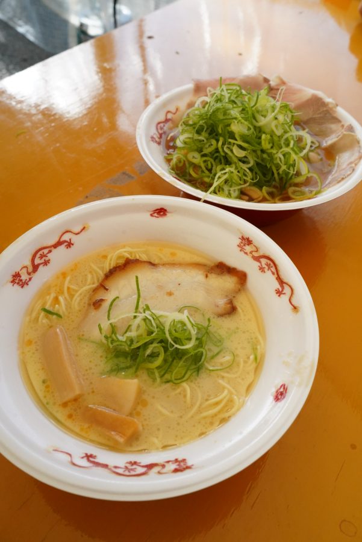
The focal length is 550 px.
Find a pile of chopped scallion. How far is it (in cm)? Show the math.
Position in the image: (243, 147)
Edges: (173, 129), (317, 173)
Size in the image = √((317 - 173)² + (173 - 129)²) = 151 px
Physical size ≈ 11.0 cm
Depth = focal length · physical size / size in the image = 550 · 11.0 / 151 = 40.1 cm
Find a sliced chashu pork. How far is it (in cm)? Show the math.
Position in the image: (161, 291)
Edges: (89, 303), (246, 279)
Size in the image = √((246 - 89)² + (303 - 279)²) = 159 px
Physical size ≈ 9.4 cm
Depth = focal length · physical size / size in the image = 550 · 9.4 / 159 = 32.5 cm
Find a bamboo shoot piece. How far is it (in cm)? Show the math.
Position in the image: (61, 364)
Edges: (51, 327), (71, 400)
Size in the image = √((71 - 51)² + (400 - 327)²) = 76 px
Physical size ≈ 4.0 cm
Depth = focal length · physical size / size in the image = 550 · 4.0 / 76 = 28.9 cm
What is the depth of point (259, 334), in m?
0.309
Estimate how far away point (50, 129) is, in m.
0.483
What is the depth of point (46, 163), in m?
0.449
